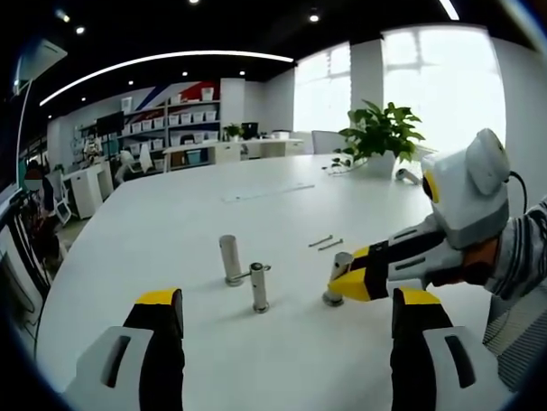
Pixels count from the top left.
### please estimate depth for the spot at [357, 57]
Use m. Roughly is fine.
Roughly 2.2 meters.

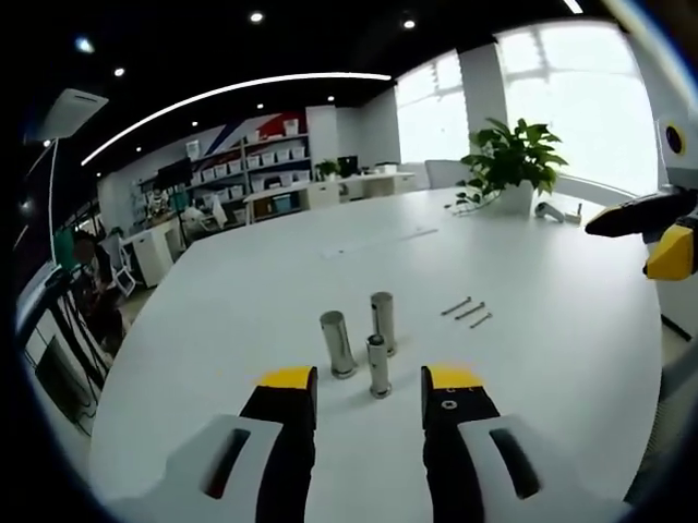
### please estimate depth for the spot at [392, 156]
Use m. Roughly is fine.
Roughly 4.4 meters.

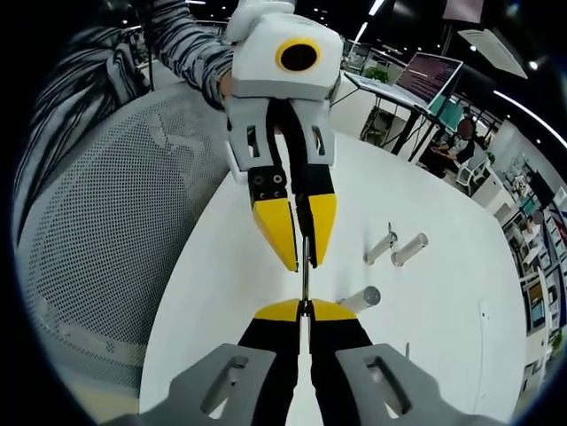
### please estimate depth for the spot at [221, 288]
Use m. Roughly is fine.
Roughly 0.2 meters.

